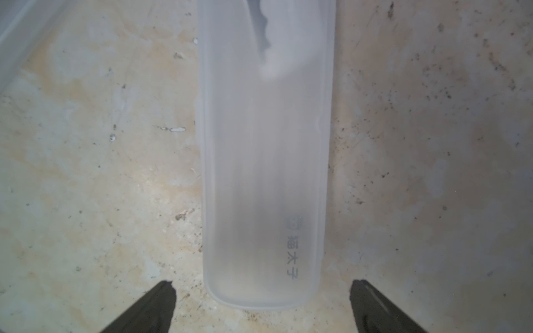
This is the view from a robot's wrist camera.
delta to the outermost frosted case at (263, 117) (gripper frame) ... Left: 0 centimetres, then up: 7 centimetres, then forward: 6 centimetres.
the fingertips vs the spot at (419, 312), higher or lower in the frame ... Higher.
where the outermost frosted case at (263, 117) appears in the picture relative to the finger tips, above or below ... Above.
